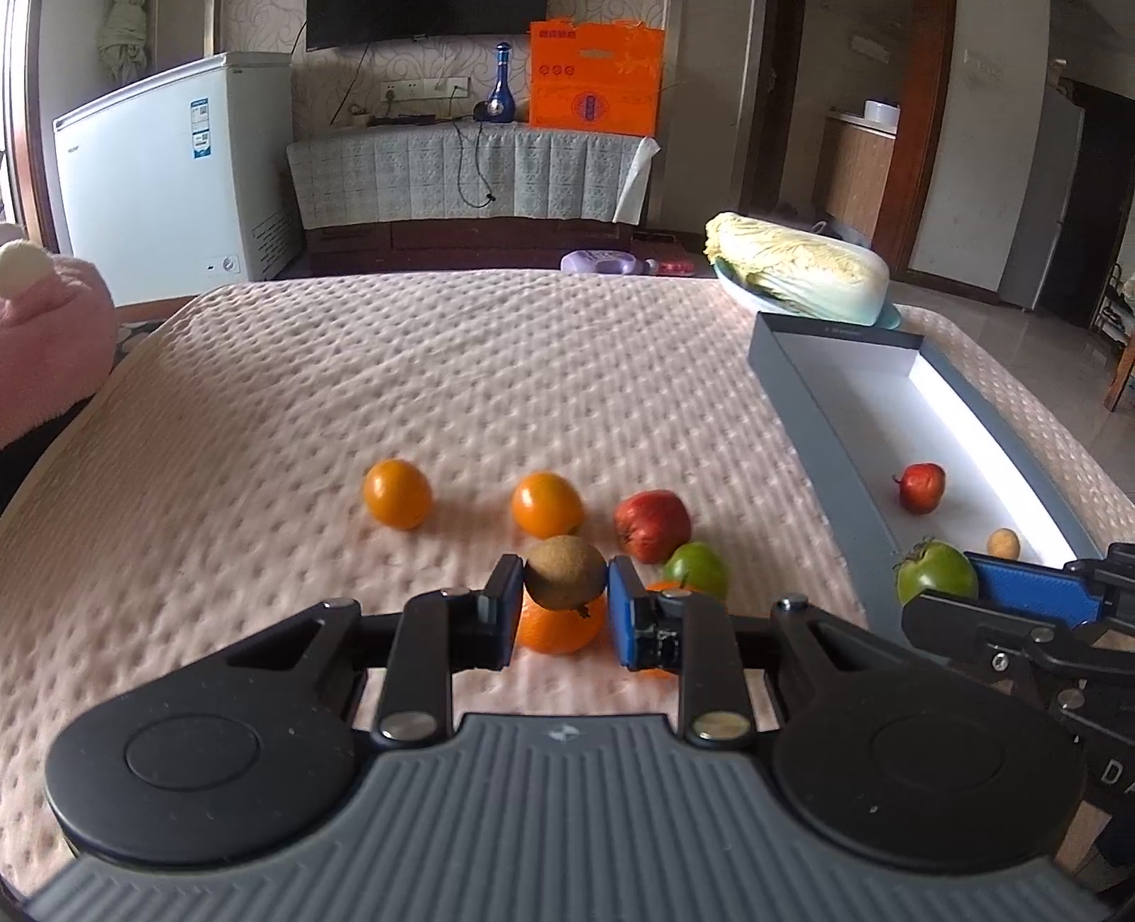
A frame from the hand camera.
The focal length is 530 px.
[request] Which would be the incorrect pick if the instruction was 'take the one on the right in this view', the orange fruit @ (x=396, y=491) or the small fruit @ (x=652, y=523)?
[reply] The orange fruit.
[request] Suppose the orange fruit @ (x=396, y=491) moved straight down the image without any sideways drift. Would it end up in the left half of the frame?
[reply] Yes.
